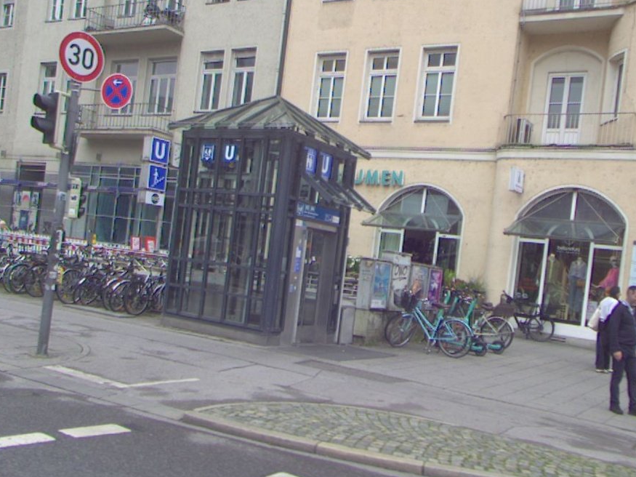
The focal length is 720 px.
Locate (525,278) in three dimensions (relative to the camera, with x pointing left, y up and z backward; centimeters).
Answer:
(-647, -122, -2200)

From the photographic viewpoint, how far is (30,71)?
33.3 metres

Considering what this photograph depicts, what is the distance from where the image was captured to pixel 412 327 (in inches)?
598

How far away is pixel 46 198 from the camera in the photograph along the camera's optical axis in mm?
31879

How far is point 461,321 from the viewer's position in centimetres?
1310

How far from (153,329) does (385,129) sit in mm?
12703

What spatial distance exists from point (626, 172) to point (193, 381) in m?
13.9

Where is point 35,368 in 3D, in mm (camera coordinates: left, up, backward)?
(3148, -1400, -8072)

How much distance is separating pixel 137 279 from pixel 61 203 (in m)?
19.0

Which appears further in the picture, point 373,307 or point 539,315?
point 539,315

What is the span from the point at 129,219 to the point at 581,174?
1719cm

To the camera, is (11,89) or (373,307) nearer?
(373,307)

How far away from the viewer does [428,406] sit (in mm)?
8393

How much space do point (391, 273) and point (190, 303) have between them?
4002 millimetres

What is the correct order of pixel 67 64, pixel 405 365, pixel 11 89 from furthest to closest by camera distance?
pixel 11 89, pixel 405 365, pixel 67 64

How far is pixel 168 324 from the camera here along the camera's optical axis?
13.0 metres

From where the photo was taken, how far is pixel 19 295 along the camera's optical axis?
1556 cm

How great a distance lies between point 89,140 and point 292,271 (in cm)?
2115

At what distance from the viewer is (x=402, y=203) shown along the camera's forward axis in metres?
22.7

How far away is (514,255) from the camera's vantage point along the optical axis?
19624 millimetres

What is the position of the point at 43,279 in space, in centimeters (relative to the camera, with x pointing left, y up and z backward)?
(581, -86, -1539)

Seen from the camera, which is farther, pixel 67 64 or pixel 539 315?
pixel 539 315

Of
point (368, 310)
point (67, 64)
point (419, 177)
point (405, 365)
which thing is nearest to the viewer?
point (67, 64)
